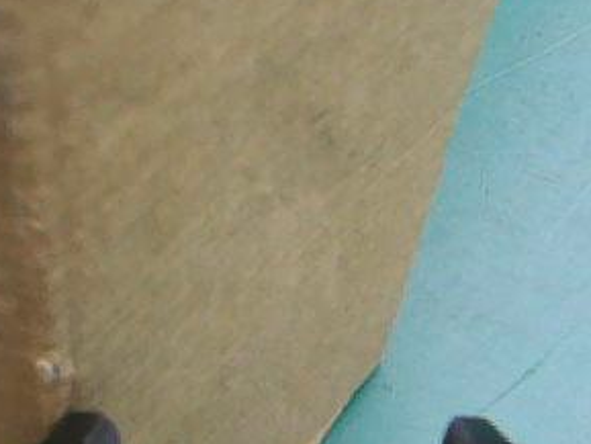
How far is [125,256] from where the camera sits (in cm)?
11.1

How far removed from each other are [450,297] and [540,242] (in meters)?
0.030

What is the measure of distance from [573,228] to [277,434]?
0.356ft

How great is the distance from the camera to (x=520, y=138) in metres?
0.292

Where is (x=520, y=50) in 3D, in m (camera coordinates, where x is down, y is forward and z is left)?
(-0.052, 0.306, -0.067)

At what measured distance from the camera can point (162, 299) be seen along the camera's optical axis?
0.126 m

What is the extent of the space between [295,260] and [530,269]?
0.418 ft

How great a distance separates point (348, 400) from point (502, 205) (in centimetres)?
7.2

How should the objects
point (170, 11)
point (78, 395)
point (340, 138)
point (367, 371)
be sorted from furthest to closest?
point (367, 371) > point (340, 138) > point (78, 395) > point (170, 11)

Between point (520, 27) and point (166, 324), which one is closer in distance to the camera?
point (166, 324)

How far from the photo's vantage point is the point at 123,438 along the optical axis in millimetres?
142

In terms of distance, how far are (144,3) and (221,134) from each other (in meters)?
0.028

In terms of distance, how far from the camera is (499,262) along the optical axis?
0.904 ft

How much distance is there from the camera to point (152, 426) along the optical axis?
149 mm

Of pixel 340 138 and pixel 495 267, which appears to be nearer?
pixel 340 138

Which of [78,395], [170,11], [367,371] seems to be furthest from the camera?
[367,371]

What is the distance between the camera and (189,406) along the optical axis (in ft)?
0.521

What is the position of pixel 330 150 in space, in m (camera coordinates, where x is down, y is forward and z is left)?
(-0.011, 0.151, -0.005)

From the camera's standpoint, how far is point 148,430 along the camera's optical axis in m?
0.149

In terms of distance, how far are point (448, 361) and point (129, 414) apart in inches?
5.50

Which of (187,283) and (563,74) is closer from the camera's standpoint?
(187,283)

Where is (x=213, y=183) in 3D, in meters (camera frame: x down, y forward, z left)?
(-0.005, 0.121, 0.010)

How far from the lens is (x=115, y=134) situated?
9.7 centimetres
